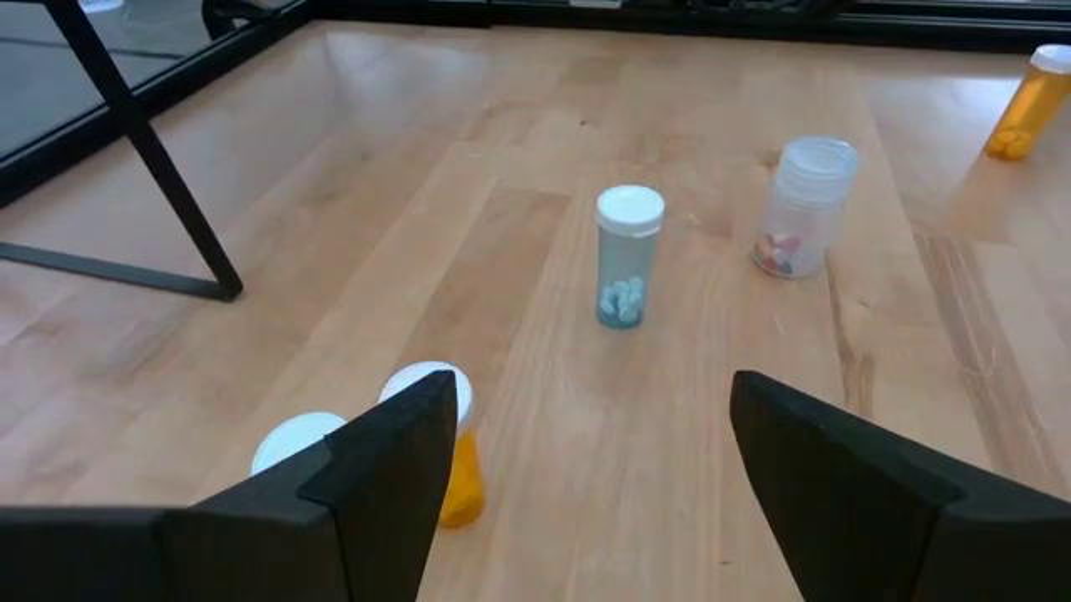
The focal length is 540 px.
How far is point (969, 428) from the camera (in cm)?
20.4
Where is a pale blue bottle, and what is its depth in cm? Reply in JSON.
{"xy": [628, 253], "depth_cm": 21.5}
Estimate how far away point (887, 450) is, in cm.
7.0
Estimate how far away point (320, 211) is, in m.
0.322
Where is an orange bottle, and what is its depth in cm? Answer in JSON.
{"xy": [1023, 101], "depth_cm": 31.5}
